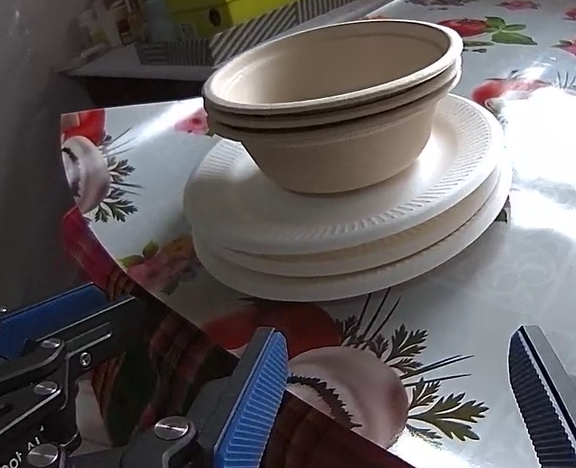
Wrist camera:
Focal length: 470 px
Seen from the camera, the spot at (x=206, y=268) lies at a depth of 22.8 cm.
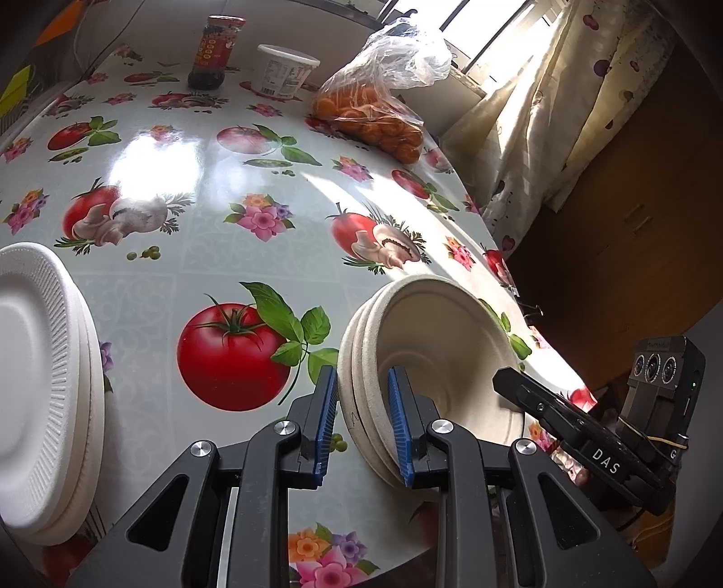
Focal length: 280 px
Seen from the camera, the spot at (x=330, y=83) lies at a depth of 33.4 cm.
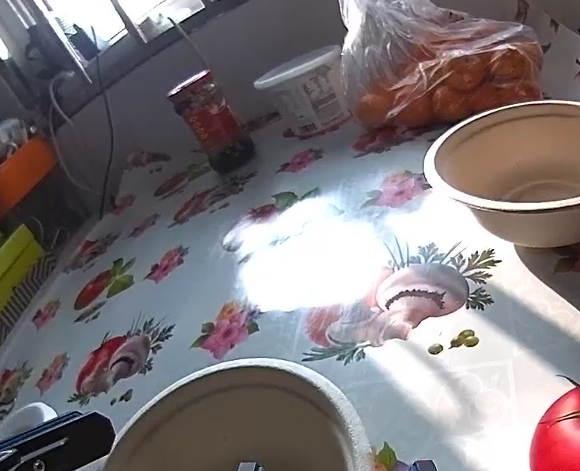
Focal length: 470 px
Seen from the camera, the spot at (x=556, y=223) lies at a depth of 19.8 cm.
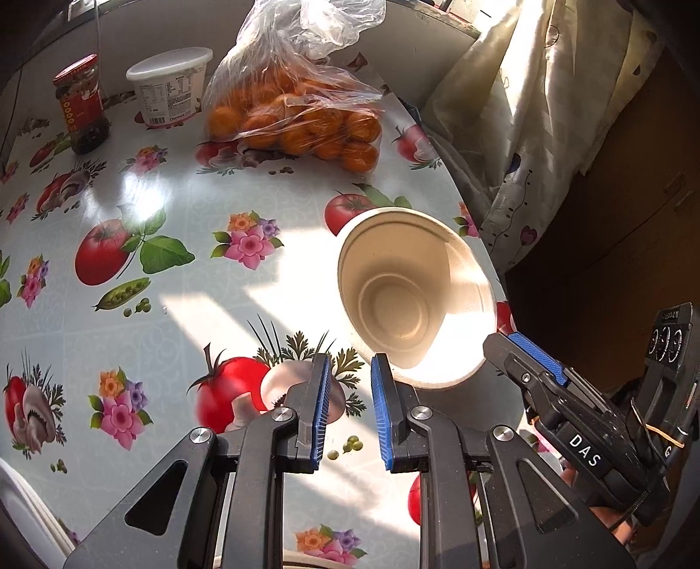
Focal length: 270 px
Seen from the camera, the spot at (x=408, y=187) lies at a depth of 29.3 cm.
